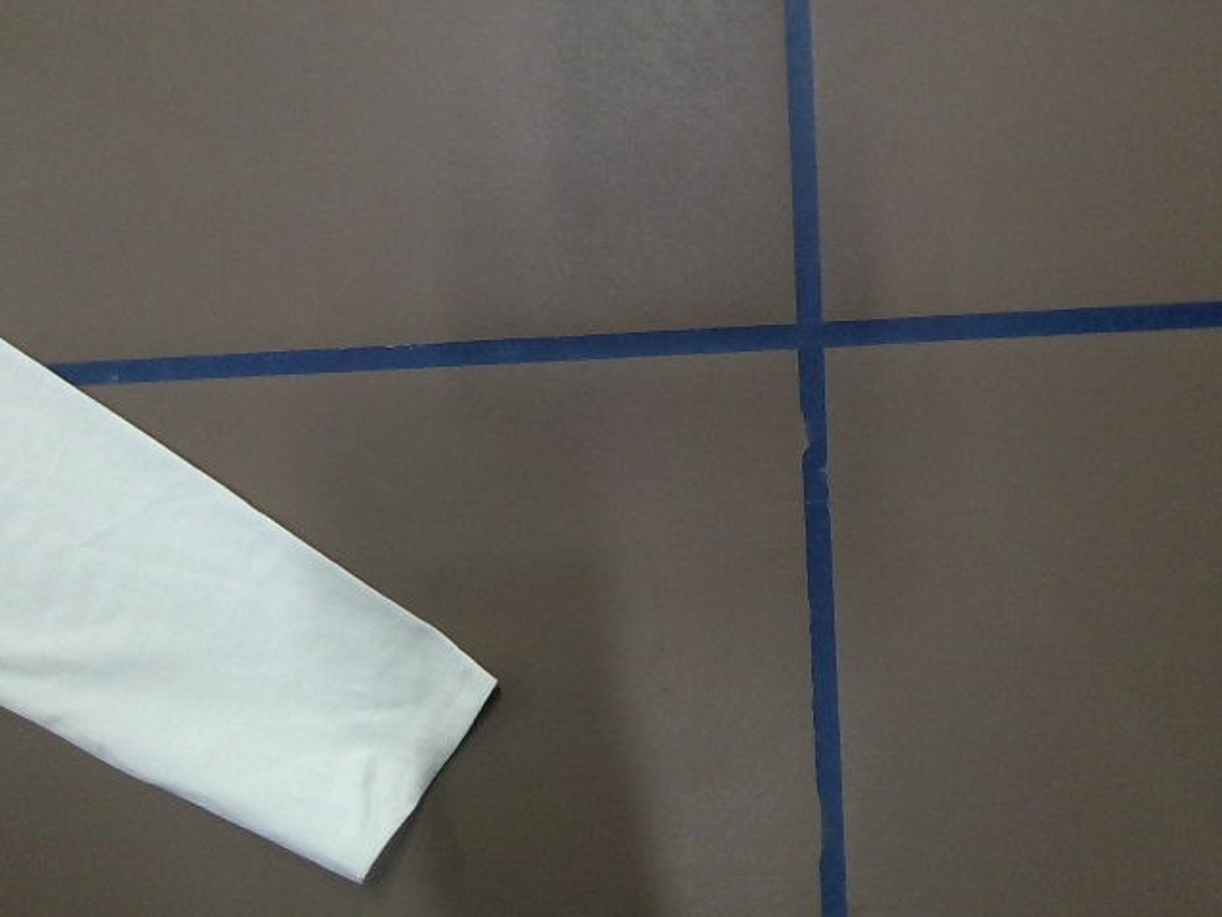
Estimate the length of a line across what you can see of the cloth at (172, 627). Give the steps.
True span ≈ 12.4 cm
Edge pixels: (90, 751), (252, 508)
Span in pixels = sqrt((252 - 90)^2 + (751 - 508)^2) = 292 px
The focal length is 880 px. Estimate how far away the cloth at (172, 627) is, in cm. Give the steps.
Distance from the camera = focal length * true span / span in pixels = 880 * 12.4 / 292 = 37.4 cm
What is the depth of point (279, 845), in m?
0.363
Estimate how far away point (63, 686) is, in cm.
36.9
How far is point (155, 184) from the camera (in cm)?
36.9
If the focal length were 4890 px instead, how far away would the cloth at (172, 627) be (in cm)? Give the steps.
Distance from the camera = focal length * true span / span in pixels = 4890 * 12.4 / 292 = 207.7 cm
